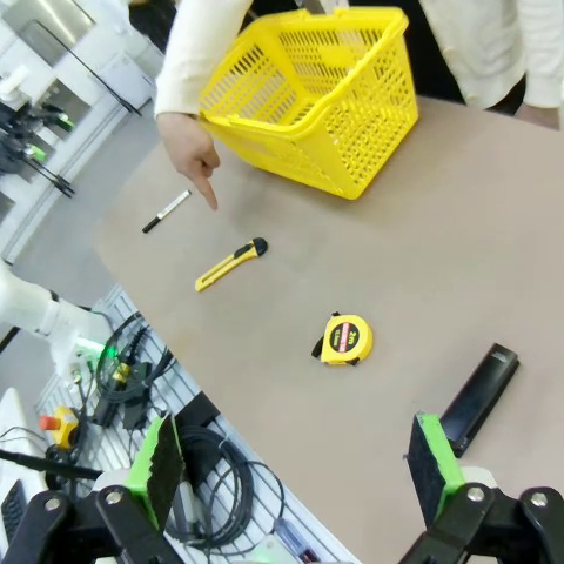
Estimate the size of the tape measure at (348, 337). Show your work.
True span ≈ 6.6 cm
Edge pixels: (334, 365), (359, 316)
Span in pixels = √((359 − 334)² + (365 − 316)²) = 55 px
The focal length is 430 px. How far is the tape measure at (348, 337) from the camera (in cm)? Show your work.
Distance = focal length × true span ÷ span in pixels = 430 × 6.6 ÷ 55 = 51.6 cm
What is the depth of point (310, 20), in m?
0.597
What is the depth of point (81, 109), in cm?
379.9
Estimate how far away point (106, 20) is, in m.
3.451
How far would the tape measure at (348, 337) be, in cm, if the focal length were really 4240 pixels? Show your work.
Distance = focal length × true span ÷ span in pixels = 4240 × 6.6 ÷ 55 = 508.8 cm
